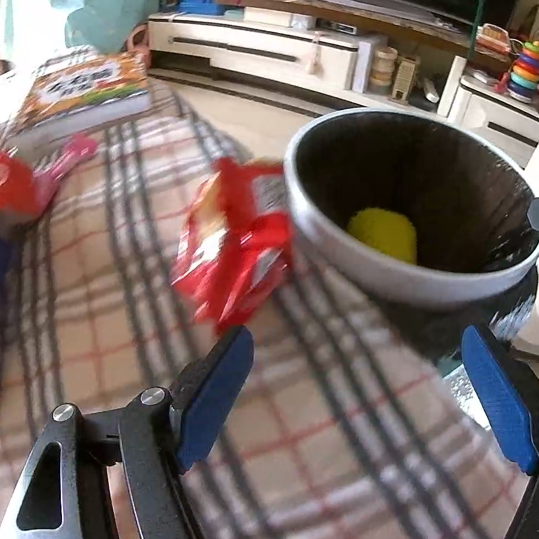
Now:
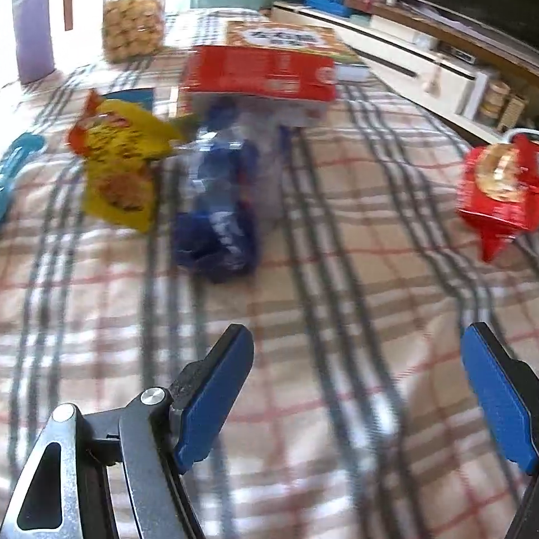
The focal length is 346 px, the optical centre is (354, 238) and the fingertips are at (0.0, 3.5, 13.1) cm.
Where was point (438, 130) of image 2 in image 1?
[204, 153]
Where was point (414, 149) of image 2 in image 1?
[161, 195]
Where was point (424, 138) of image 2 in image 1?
[178, 173]
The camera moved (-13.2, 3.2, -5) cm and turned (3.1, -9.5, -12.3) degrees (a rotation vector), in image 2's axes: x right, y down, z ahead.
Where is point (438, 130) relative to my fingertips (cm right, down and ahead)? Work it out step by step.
Match in image 1: (204, 153)
Lens distortion: too large to triangulate
Depth by eye ≈ 29.8 cm
Right of the camera ≈ 7.7 cm
Down from the camera ≈ -9.8 cm
Offset = (right, down, depth) - fingertips = (7.7, -9.8, 29.8) - (0.0, 3.5, 13.1) = (7.7, -13.3, 16.7) cm
Between the fingers? no
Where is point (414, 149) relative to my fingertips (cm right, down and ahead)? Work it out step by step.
Match in image 1: (161, 195)
Lens distortion: too large to triangulate
Depth by eye ≈ 26.9 cm
Right of the camera ≈ 4.9 cm
Down from the camera ≈ -7.2 cm
Offset = (right, down, depth) - fingertips = (4.9, -7.2, 26.9) - (0.0, 3.5, 13.1) = (4.9, -10.7, 13.8) cm
Between the fingers? no
